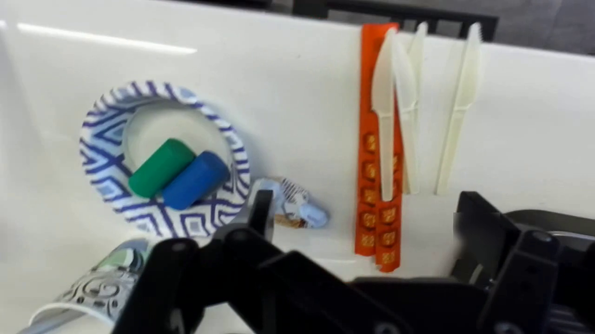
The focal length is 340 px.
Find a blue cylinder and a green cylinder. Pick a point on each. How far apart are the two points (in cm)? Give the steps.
Blue cylinder: at (205, 174), depth ≈ 30.6 cm
Green cylinder: at (172, 157), depth ≈ 30.5 cm
Gap across the image ≈ 3.3 cm
Depth gap = 30.6 - 30.5 = 0.1 cm
Straight-line distance = √(gap across the image² + depth gap²) = √(3.3² + 0.1²) = 3.3 cm
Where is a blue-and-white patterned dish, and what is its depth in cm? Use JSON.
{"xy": [195, 221], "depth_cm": 32.7}
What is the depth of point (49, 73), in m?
0.31
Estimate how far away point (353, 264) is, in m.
0.37
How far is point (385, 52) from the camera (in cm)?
26.2
